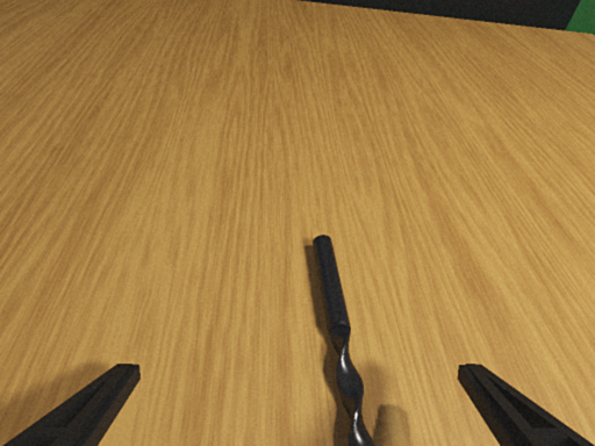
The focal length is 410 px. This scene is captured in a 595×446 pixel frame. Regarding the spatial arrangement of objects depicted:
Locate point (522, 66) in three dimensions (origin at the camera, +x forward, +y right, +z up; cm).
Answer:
(39.0, 21.2, 14.7)

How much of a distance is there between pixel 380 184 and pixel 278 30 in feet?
0.78

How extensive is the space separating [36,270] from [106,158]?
0.07 metres

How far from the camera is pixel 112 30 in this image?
339 mm

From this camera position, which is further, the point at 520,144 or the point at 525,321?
the point at 520,144

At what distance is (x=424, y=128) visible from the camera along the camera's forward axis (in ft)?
0.90

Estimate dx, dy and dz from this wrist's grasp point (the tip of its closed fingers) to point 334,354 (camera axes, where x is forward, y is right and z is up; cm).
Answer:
(2.8, 1.2, -0.4)

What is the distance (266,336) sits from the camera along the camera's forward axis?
14.4 cm

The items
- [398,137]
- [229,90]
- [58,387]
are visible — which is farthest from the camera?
[229,90]

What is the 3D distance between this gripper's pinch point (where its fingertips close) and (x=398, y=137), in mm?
186

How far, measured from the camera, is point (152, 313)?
0.479 feet

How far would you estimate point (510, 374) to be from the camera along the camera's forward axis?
144mm

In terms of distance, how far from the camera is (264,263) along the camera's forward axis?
0.556ft

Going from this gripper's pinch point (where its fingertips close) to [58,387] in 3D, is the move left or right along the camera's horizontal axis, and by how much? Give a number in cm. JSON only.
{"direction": "left", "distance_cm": 7.2}

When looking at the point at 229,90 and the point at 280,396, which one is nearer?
the point at 280,396

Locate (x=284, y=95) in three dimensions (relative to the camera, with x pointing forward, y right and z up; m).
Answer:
(0.286, -0.009, 0.088)

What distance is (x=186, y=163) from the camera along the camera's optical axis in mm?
215

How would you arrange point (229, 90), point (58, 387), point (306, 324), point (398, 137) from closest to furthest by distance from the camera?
point (58, 387)
point (306, 324)
point (398, 137)
point (229, 90)

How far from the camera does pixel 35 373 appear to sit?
0.13 meters

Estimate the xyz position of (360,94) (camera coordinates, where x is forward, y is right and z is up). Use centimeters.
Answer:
(30.2, 4.6, 9.4)

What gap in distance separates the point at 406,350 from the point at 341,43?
12.34 inches

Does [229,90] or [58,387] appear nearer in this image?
[58,387]

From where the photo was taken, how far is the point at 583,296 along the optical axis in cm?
17.6

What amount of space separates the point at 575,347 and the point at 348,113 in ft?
0.61

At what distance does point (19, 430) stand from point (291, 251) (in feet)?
0.35

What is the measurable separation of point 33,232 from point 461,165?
0.22 meters
